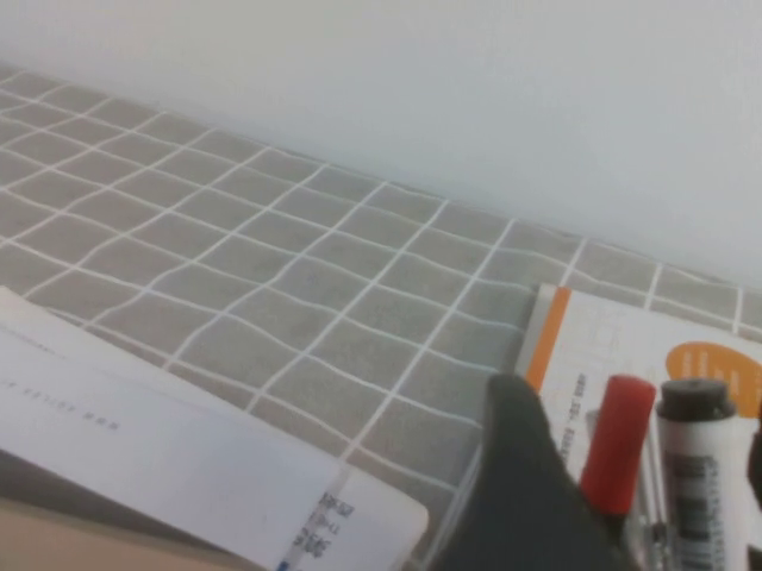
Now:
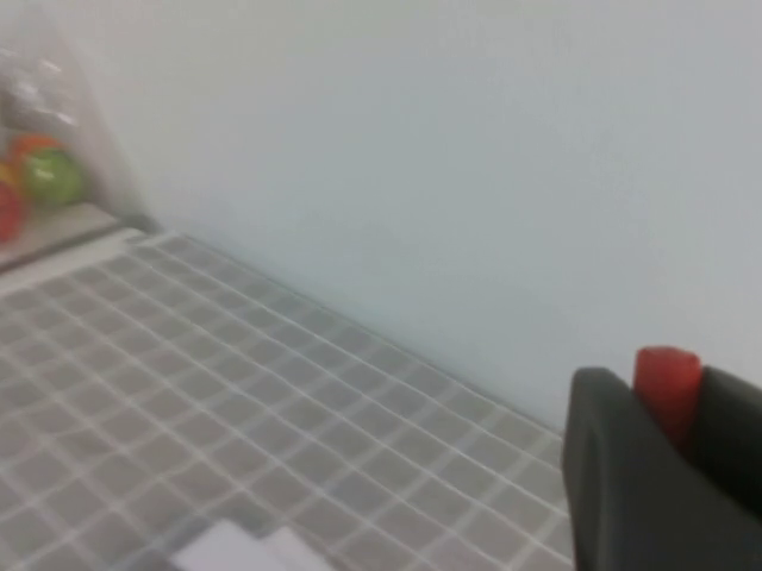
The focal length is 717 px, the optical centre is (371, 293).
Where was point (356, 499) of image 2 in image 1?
[137, 270]
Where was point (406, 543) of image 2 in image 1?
[211, 306]
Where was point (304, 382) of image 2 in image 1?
[55, 161]
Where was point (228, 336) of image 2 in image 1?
out of view
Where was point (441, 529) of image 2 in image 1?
[257, 287]
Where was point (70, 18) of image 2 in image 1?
out of view
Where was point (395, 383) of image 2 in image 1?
[185, 154]
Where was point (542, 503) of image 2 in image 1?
[382, 248]
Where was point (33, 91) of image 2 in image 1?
out of view
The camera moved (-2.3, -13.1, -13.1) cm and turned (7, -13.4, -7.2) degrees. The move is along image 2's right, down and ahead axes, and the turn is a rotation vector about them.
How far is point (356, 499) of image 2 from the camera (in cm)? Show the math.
Match in image 1: (137, 270)
Lens distortion: small
Corrected for the turn = (137, 270) rotated by (-7, 13.4, 7.2) degrees = (311, 339)
Parallax in y = 339 - 499 = -160 px
Pixels from centre = 339 - 293 = 46 px
Depth = (focal length * move down - pixels from centre * move ahead) / parallax = (717 * (-13.1) - 46 * (-13.1)) / (-160) = (-9392.7 - (-602.6)) / (-160) = -8790.1 / (-160) = 54.9 cm
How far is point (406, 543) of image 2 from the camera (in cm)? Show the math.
Match in image 1: (211, 306)
Lens distortion: small
Corrected for the turn = (211, 306) rotated by (-7, 13.4, 7.2) degrees = (375, 384)
Parallax in y = 384 - 543 = -159 px
Pixels from centre = 384 - 293 = 91 px
Depth = (focal length * move down - pixels from centre * move ahead) / parallax = (717 * (-13.1) - 91 * (-13.1)) / (-159) = (-9392.7 - (-1192.1)) / (-159) = -8200.6 / (-159) = 51.6 cm
